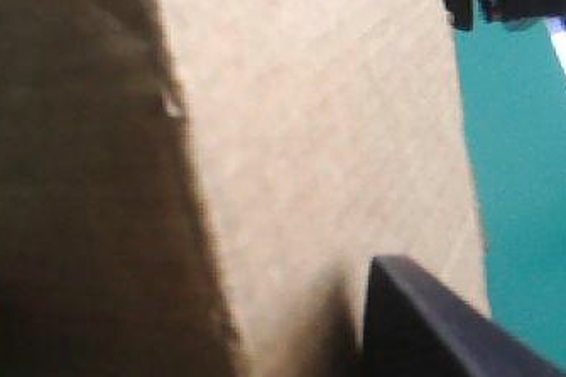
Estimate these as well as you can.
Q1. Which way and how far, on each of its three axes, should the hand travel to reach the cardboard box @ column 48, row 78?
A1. Estimate: 1.5 centimetres left, 4.0 centimetres up and 0.7 centimetres back.

